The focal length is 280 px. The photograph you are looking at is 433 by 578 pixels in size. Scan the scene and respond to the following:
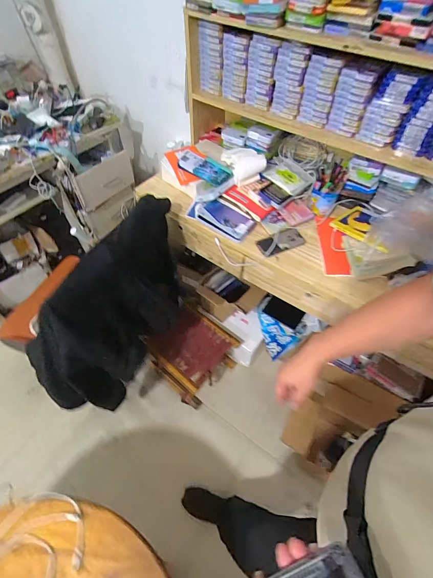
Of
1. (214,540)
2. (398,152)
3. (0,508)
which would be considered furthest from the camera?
(214,540)

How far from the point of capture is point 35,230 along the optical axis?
1.480 m

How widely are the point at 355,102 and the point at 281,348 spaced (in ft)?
3.027

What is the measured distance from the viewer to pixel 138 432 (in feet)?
4.048

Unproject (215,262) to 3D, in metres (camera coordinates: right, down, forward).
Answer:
(-0.005, -0.099, 1.049)

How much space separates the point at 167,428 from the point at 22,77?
1.884 meters

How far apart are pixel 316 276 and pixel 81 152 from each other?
4.051 ft

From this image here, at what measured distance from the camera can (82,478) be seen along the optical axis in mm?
1120

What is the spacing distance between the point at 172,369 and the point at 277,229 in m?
0.678

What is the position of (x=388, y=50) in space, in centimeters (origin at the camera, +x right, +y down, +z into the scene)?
(45.3, -62.7, 74.7)

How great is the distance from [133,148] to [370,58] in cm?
115.9

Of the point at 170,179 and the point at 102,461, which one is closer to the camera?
the point at 170,179

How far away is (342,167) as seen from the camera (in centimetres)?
93.5

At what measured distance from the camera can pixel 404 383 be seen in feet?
3.585

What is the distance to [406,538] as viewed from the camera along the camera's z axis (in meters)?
0.269

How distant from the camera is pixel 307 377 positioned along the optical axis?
516mm

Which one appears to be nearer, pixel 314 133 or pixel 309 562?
pixel 309 562

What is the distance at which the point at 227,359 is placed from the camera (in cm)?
142.3

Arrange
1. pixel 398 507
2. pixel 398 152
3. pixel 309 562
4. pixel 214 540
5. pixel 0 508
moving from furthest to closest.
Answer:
pixel 214 540 > pixel 398 152 > pixel 0 508 > pixel 398 507 > pixel 309 562

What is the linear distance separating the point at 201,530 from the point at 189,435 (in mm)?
320

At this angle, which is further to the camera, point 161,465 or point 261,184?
point 161,465

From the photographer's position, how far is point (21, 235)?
4.801 feet

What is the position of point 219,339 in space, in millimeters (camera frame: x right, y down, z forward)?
(12, 220, 1225)
